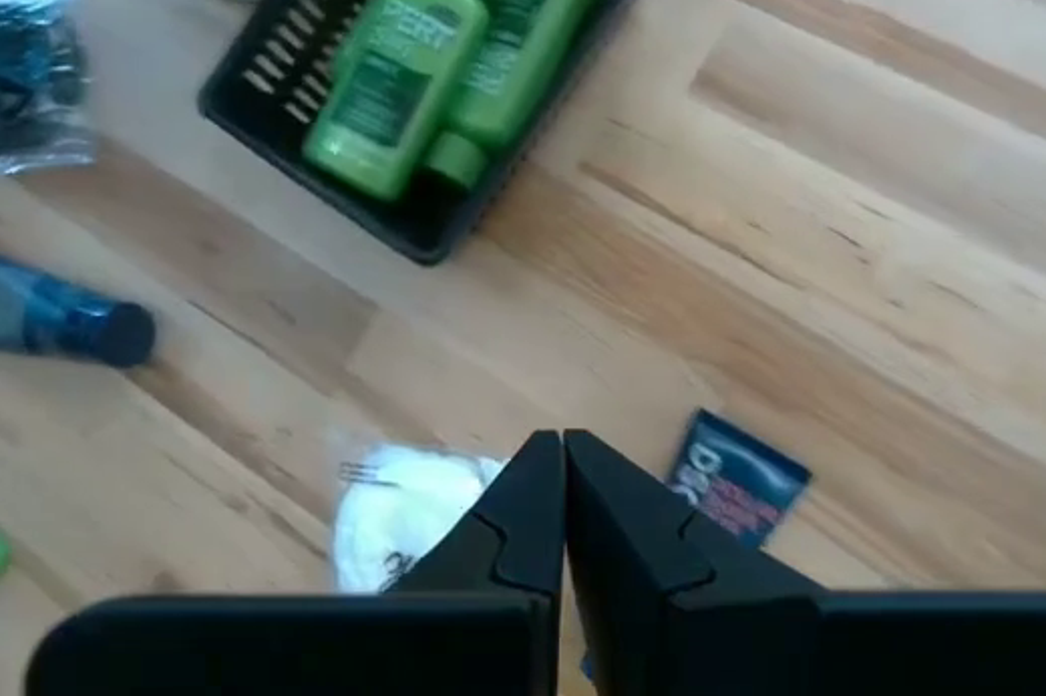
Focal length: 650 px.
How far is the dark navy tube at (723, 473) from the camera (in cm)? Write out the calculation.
True span ≈ 4.3 cm
Endpoints: (681, 447), (787, 513)
Span in pixels = √((787 - 681)² + (513 - 447)²) = 125 px
Depth = focal length × true span / span in pixels = 650 × 4.3 / 125 = 22.4 cm
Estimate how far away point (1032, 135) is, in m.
0.234
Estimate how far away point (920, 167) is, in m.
0.239
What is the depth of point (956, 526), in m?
0.227
